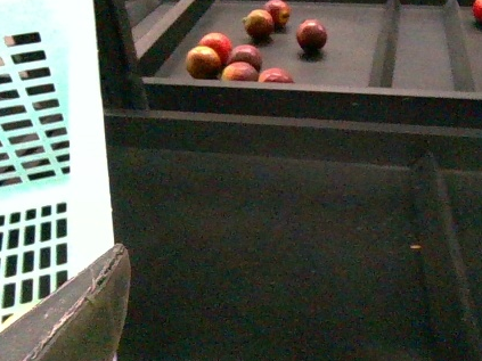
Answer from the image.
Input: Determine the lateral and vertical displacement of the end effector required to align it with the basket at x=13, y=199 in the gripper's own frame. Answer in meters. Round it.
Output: Left by 0.26 m; down by 0.17 m
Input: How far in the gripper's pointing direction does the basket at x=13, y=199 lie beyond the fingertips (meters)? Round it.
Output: About 0.27 m
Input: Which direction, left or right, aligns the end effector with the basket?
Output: Left
